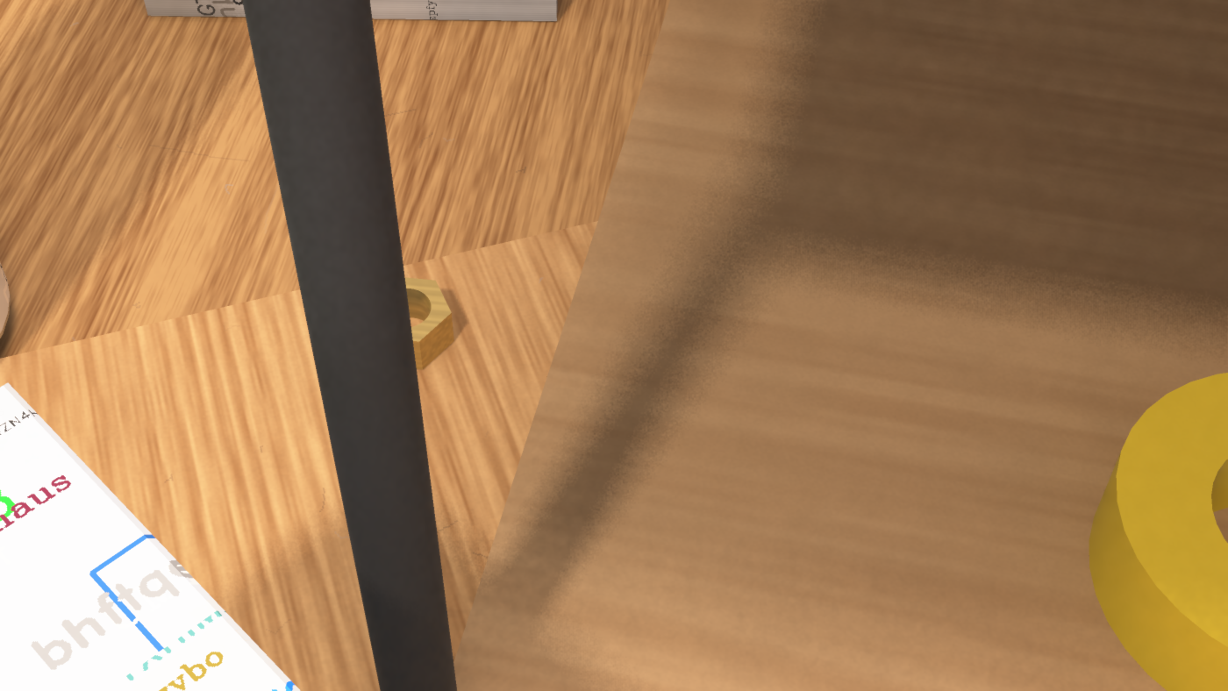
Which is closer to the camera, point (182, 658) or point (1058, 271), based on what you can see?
point (182, 658)

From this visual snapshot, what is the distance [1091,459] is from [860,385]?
0.043 meters

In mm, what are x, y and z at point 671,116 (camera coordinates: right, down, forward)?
(13, -50, 347)

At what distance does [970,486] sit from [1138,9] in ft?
0.497

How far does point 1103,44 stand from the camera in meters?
0.366

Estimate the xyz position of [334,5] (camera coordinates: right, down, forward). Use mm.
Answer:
(-24, -29, 137)

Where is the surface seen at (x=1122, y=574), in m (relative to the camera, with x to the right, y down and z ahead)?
(0.082, 0.037, 0.256)

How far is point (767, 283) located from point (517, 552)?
79 mm

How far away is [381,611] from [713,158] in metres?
0.158

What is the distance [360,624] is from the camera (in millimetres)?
269

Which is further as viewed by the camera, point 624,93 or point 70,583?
point 624,93

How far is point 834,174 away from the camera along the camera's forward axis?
33.6 centimetres

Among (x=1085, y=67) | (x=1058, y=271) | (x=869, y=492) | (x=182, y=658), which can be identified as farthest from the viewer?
(x=1085, y=67)

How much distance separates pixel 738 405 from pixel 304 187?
0.503ft

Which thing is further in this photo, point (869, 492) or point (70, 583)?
point (869, 492)

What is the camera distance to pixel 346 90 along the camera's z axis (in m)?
0.145

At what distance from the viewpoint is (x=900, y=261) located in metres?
0.319

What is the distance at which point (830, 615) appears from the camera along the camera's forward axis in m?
0.265

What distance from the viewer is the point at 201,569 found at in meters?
0.275

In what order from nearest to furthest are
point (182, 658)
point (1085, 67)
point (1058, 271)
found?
point (182, 658) < point (1058, 271) < point (1085, 67)

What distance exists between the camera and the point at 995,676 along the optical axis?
0.845 feet

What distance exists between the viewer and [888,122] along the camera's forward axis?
347mm

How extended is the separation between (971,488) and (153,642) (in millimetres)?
168
